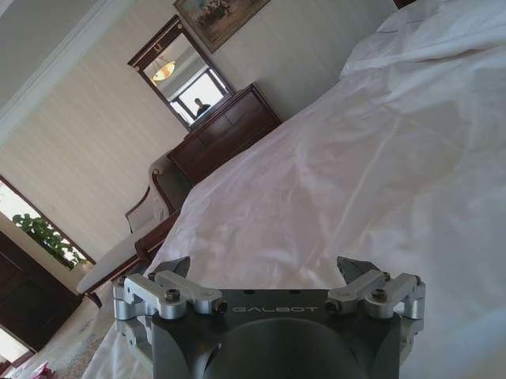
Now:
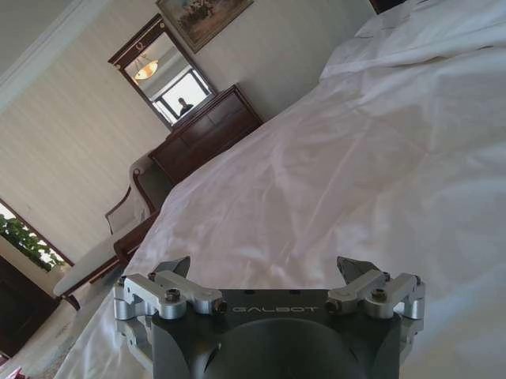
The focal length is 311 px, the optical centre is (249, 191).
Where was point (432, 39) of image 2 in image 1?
[467, 31]
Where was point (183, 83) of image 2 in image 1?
[200, 83]
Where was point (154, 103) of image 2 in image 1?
[172, 103]
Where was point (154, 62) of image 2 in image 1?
[171, 63]
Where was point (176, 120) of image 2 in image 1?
[194, 120]
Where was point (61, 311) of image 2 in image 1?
[84, 308]
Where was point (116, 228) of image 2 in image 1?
[136, 227]
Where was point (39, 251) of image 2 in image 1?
[63, 249]
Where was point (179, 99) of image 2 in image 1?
[196, 100]
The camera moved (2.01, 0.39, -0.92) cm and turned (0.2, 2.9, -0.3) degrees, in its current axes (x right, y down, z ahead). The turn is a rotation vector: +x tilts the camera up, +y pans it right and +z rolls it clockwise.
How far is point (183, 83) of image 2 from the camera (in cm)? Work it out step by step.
Match in image 1: (200, 83)
Lens distortion: small
Without the rotation = (200, 83) rotated by (-0.2, -2.9, 0.3) degrees = (184, 83)
Disparity in x = 184 - 183 = 1 px, too small to triangulate
Depth ≈ 339.7 cm
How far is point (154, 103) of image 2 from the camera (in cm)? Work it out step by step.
Match in image 1: (172, 103)
Lens distortion: small
Without the rotation = (172, 103) rotated by (-0.2, -2.9, 0.3) degrees = (156, 103)
Disparity in x = 156 - 154 = 2 px, too small to triangulate
Depth ≈ 346.6 cm
